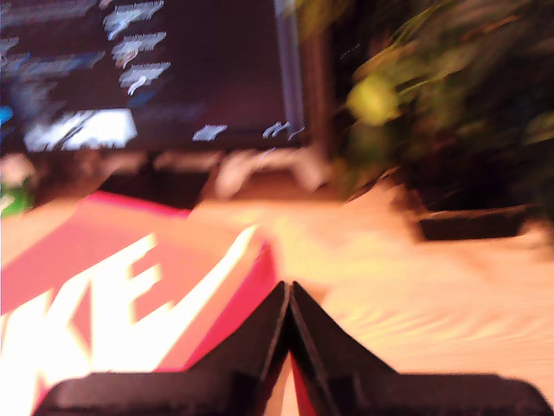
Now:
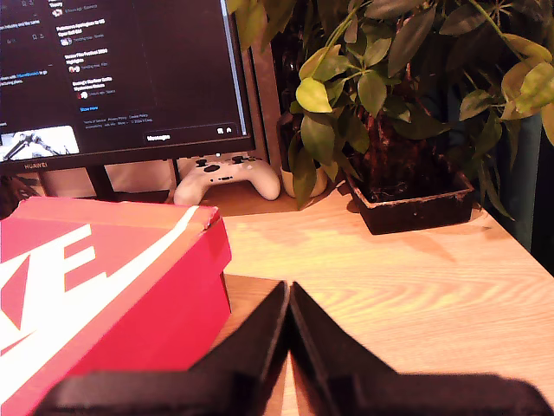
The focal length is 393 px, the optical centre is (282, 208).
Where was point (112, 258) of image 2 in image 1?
[172, 286]
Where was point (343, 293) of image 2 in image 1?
[384, 311]
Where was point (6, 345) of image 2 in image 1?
hidden
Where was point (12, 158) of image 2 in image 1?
[65, 142]
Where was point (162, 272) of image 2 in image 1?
[220, 310]
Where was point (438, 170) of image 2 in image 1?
[492, 177]
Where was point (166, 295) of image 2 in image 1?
[223, 330]
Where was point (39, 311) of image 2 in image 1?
[111, 344]
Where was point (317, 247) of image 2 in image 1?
[359, 252]
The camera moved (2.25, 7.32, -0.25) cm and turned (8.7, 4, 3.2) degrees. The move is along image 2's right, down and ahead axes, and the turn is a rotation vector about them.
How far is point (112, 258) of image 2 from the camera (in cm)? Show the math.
In image 1: (172, 286)
Lens distortion: small
Without the rotation = (172, 286) rotated by (-8.7, -4, -3.2) degrees = (143, 360)
Shift in y = 360 - 258 = 102 px
Pixels from centre = 360 - 208 = 152 px
Depth = (focal length · move down - pixels from centre · move ahead) / shift = (393 · 7.32 - 152 · (-0.25)) / 102 = (2876.76 - (-38)) / 102 = 2914.76 / 102 = 28.6 cm
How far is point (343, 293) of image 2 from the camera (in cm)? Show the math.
In image 1: (384, 311)
Lens distortion: small
Without the rotation = (384, 311) rotated by (-8.7, -4, -3.2) degrees = (367, 370)
Shift in y = 370 - 293 = 77 px
Pixels from centre = 370 - 208 = 162 px
Depth = (focal length · move down - pixels from centre · move ahead) / shift = (393 · 7.32 - 162 · (-0.25)) / 77 = (2876.76 - (-40.5)) / 77 = 2917.26 / 77 = 37.9 cm
